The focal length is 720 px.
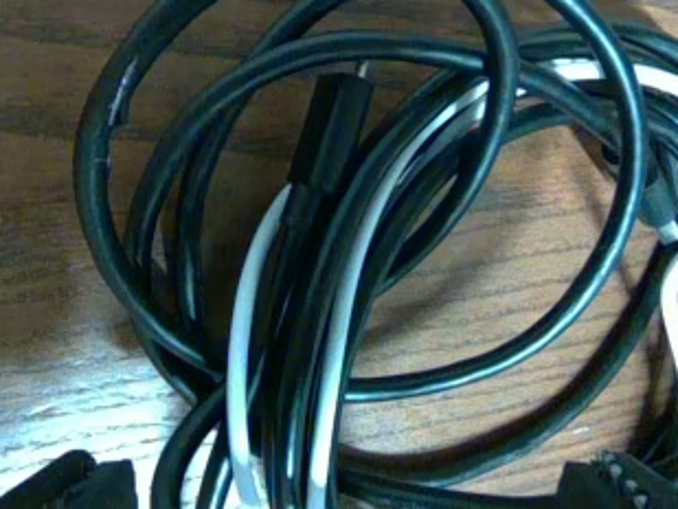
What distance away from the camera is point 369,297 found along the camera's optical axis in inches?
4.34

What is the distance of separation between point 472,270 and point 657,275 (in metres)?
0.045

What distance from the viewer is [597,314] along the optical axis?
0.161m

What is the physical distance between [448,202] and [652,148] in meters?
0.052

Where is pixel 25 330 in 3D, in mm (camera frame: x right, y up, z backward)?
(-51, -12, -116)

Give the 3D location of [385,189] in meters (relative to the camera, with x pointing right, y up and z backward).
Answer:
(0.007, 0.010, -0.110)

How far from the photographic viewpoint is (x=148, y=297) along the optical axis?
0.364ft

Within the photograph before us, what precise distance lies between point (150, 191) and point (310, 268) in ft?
0.089

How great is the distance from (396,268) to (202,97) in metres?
0.044

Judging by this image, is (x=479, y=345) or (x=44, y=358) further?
(x=479, y=345)

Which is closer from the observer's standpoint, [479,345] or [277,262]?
[277,262]

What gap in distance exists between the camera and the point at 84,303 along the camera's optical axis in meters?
0.119

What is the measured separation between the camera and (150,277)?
113 millimetres

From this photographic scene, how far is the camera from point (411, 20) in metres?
0.132

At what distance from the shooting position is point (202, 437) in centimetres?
11.3

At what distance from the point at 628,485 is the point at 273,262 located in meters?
0.062

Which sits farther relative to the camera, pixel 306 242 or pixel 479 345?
pixel 479 345

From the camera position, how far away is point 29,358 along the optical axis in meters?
0.117

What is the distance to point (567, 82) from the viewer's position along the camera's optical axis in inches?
4.76

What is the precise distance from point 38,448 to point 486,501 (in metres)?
0.084

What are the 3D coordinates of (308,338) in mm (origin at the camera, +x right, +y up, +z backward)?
(-5, -13, -107)
